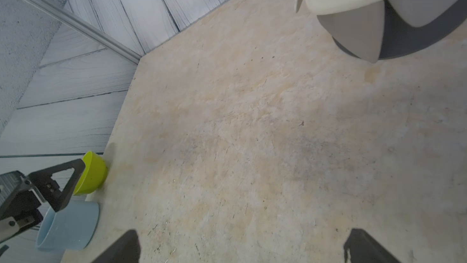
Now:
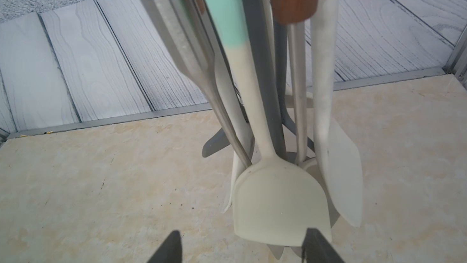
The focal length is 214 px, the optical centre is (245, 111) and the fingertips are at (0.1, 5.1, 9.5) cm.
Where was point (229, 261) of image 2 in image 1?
[314, 90]
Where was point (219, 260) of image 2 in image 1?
[304, 91]
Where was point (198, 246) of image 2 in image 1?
[281, 85]
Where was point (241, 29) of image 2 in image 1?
out of view
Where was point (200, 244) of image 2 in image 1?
[283, 83]
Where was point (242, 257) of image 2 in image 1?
[330, 83]
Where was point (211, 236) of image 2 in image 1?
[293, 74]
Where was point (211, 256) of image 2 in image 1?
[294, 90]
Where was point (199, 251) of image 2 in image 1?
[281, 89]
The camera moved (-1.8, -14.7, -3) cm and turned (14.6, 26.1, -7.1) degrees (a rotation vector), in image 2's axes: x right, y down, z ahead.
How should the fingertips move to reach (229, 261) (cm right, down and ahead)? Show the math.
Same point in image 1: (314, 90)
Lens distortion: small, but non-square pixels can throw off triangulation
Depth ≈ 29.7 cm
Right of the camera ≈ -2.3 cm
Down from the camera ≈ 19.4 cm
Offset = (right, down, depth) - fingertips = (-2.3, 19.4, 29.7) - (0.1, 5.1, 9.5) = (-2.4, 14.3, 20.2) cm
Between the fingers? no
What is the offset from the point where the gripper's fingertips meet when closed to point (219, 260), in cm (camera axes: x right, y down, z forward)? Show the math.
Same point in image 1: (304, 91)
Lens distortion: small, but non-square pixels can throw off triangulation
Depth ≈ 30.1 cm
Right of the camera ≈ -3.7 cm
Down from the camera ≈ 19.5 cm
Offset = (right, down, depth) - fingertips = (-3.7, 19.5, 30.1) - (0.1, 5.1, 9.5) = (-3.8, 14.4, 20.6) cm
Between the fingers? no
